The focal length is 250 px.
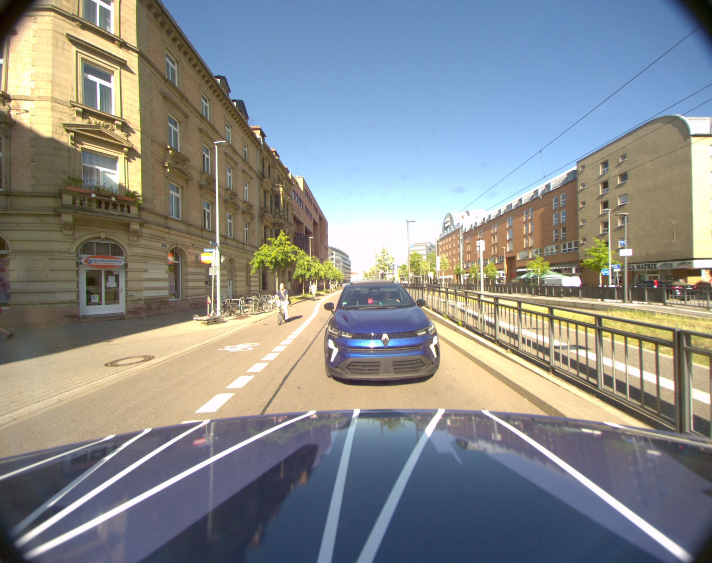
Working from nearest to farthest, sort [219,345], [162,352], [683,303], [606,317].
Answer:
[162,352] → [219,345] → [606,317] → [683,303]

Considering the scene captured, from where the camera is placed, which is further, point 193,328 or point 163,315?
point 163,315

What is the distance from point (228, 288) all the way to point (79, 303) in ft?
32.1

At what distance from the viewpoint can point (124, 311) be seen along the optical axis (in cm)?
1160

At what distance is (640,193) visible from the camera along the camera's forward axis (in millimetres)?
29746

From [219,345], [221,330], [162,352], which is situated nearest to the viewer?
[162,352]

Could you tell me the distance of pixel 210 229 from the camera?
17717mm

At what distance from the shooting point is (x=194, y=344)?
738cm

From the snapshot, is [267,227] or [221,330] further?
[267,227]

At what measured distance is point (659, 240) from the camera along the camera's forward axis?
27.9 metres

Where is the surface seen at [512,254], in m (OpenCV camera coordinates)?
(34.85, -6.78, 56.10)

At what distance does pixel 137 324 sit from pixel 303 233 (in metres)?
37.2

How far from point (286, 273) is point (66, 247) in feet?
76.7

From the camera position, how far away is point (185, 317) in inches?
511

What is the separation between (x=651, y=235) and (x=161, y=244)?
1841 inches

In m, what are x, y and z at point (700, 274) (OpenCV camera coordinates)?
(36.73, -1.09, 26.77)

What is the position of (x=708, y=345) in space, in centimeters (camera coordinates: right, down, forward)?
(851, 148, 606)

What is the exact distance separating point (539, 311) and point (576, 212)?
39.3 metres

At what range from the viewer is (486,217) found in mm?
67553

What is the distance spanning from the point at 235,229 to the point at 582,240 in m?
47.3

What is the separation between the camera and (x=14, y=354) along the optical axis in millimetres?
6686

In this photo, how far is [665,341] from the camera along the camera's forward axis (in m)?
6.52
